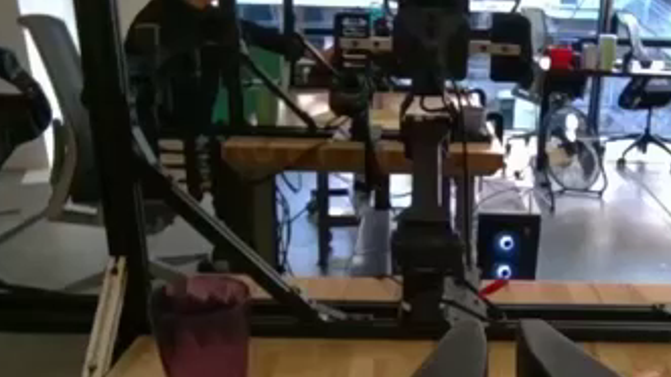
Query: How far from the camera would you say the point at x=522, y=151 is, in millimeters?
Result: 3921 mm
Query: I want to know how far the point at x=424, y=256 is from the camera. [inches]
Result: 30.9 in
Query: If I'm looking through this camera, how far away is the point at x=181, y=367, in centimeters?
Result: 61.0 cm
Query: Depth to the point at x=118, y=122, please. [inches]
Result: 30.9 in
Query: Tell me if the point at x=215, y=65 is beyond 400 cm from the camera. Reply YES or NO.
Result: NO
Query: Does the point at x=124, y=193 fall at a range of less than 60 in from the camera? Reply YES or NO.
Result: YES
